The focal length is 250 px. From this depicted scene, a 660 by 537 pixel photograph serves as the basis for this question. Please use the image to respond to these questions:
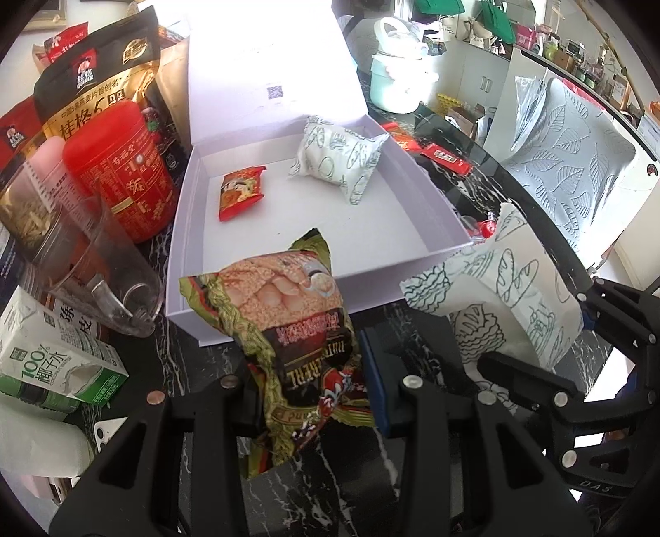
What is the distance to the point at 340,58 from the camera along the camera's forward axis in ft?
0.86

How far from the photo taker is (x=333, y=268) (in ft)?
0.72

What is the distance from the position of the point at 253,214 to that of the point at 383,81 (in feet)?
1.11

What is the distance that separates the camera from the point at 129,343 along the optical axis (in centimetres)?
18.3

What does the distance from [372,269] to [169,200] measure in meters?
0.24

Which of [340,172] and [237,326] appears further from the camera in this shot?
[340,172]

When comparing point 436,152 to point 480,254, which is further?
point 436,152

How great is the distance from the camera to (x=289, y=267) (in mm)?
100

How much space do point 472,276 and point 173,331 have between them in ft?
0.74

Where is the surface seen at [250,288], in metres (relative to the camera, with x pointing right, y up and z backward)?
(-0.023, -0.008, -0.081)

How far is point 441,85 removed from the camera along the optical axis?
5.632ft

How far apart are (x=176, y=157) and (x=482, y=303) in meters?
0.39

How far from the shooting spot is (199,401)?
6.4cm

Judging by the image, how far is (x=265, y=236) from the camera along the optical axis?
0.24 meters

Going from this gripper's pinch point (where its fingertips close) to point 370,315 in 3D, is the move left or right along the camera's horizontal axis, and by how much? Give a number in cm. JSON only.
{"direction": "right", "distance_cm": 4.0}

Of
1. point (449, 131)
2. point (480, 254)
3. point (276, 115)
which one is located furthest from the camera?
point (449, 131)

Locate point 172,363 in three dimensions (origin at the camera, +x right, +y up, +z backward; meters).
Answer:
(-0.127, -0.083, -0.176)

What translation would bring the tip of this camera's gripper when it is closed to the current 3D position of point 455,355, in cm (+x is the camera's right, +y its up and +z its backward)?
(10.9, -3.8, -4.6)

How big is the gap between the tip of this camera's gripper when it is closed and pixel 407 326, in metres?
0.09

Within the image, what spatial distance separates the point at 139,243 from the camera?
24.9 cm

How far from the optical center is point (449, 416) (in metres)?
0.06

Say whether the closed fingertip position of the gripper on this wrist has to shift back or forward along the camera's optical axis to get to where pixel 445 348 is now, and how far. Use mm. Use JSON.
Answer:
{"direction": "forward", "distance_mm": 49}

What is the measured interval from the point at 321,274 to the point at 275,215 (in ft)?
0.54

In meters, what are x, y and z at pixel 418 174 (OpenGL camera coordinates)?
(0.092, 0.085, -0.215)

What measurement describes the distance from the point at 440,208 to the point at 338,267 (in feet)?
0.34

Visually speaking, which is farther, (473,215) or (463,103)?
(463,103)

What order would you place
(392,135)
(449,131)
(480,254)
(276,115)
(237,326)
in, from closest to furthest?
(237,326) < (480,254) < (276,115) < (392,135) < (449,131)
